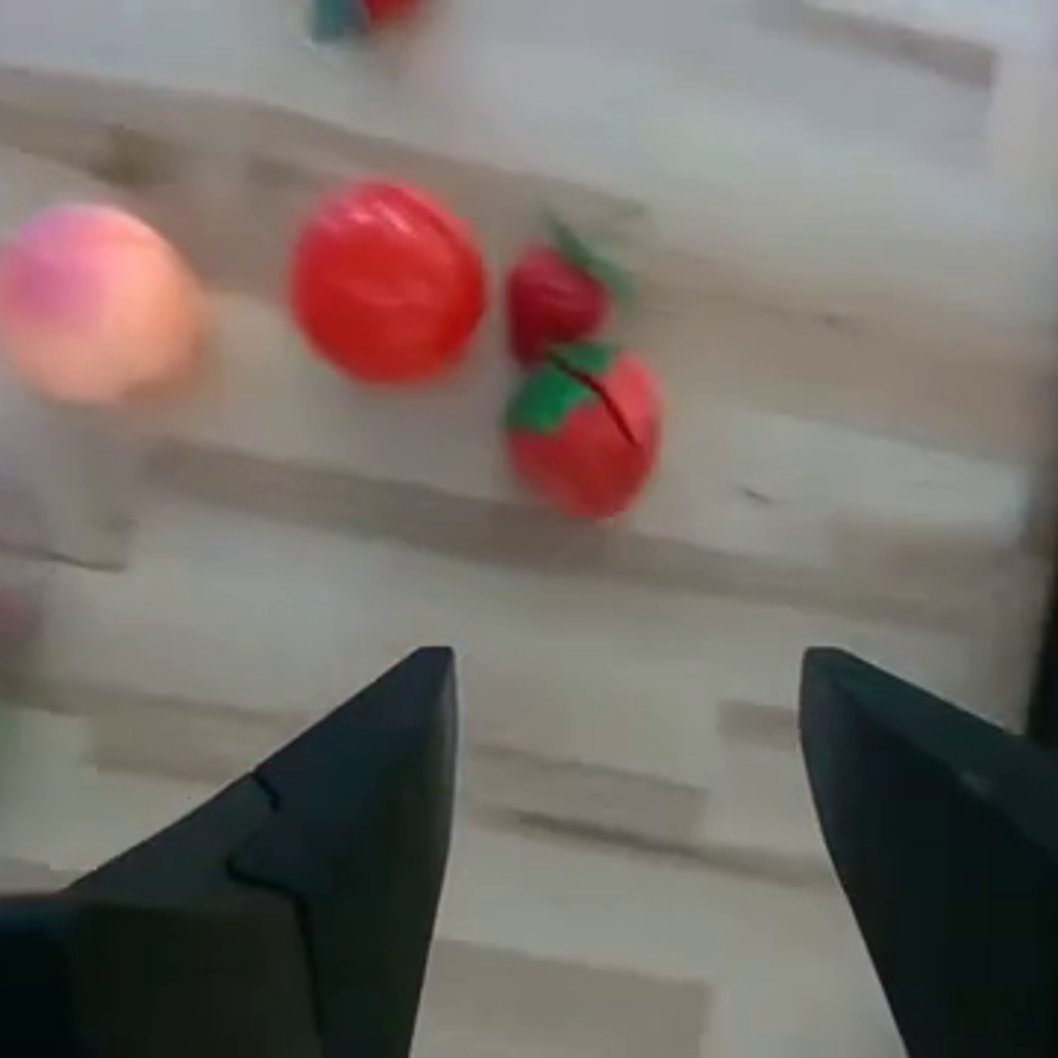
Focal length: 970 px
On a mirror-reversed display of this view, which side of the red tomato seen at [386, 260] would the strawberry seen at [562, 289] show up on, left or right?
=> Left.
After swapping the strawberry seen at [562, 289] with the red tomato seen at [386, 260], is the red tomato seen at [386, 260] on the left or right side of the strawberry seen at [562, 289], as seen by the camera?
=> Right.
